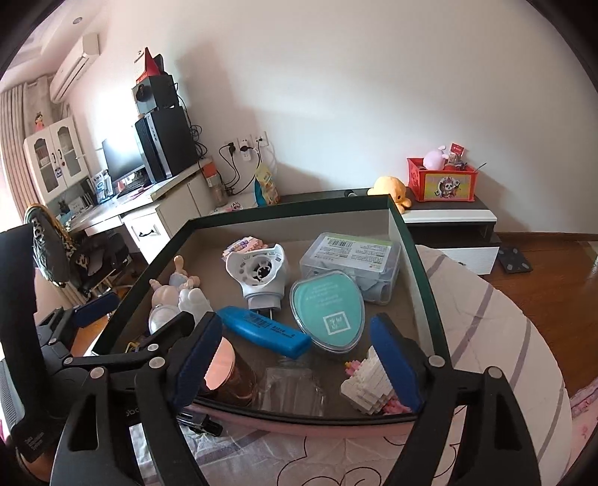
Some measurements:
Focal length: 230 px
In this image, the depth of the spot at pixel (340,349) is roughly 0.142 m.
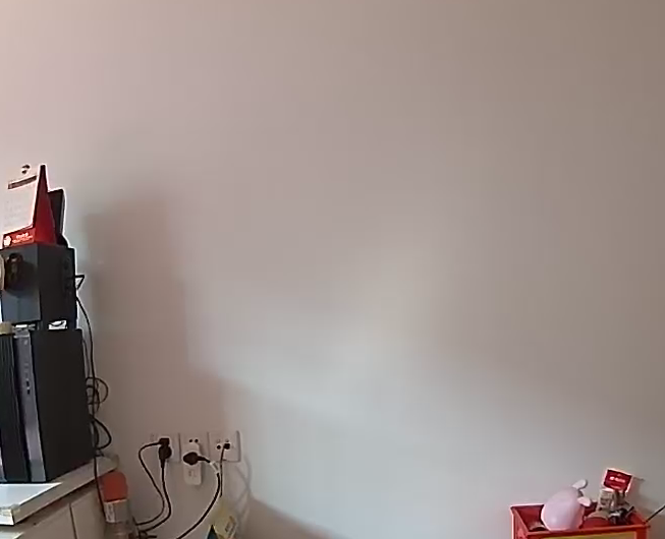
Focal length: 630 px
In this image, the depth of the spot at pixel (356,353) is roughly 1.629 m.
